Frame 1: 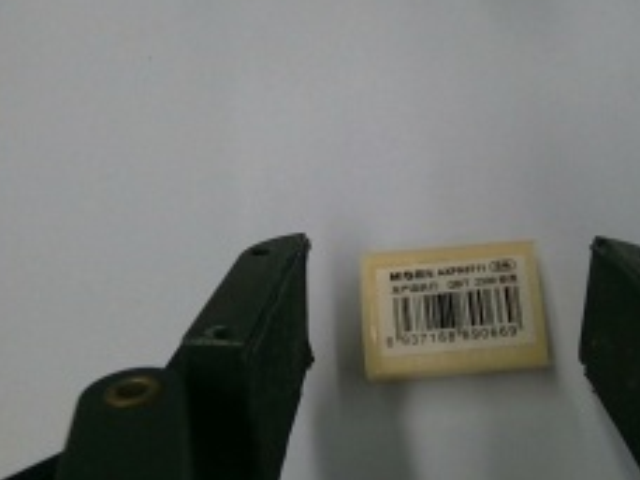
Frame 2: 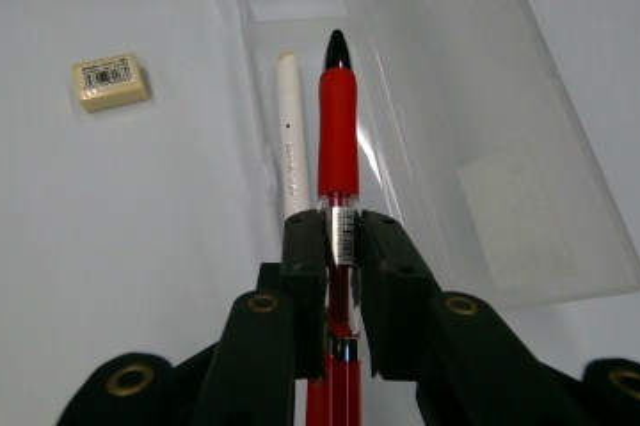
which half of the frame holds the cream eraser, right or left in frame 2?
Left.
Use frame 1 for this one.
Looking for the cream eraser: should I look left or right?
Right.
